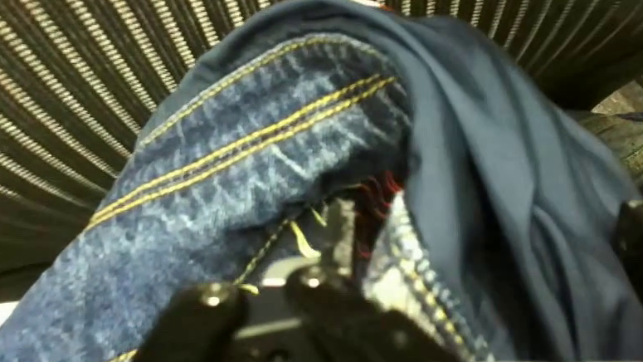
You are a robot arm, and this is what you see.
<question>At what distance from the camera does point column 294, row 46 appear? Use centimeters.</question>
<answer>15.6 centimeters</answer>
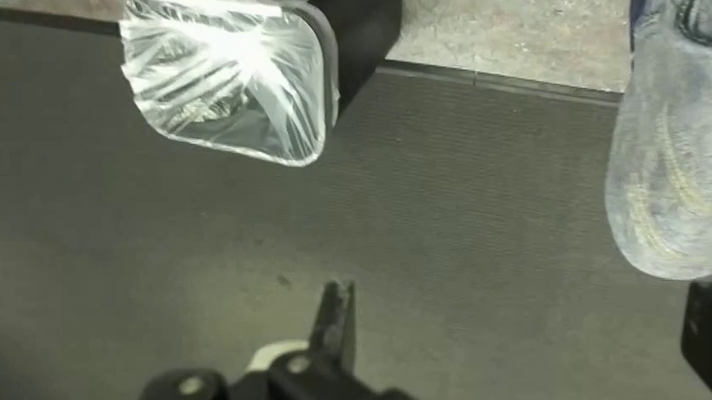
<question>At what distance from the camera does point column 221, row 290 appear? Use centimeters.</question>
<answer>220.4 centimeters</answer>
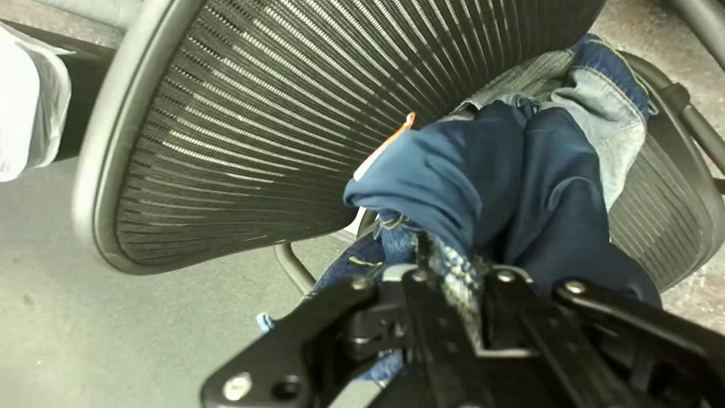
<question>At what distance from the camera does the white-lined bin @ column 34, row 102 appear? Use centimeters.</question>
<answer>78.3 centimeters</answer>
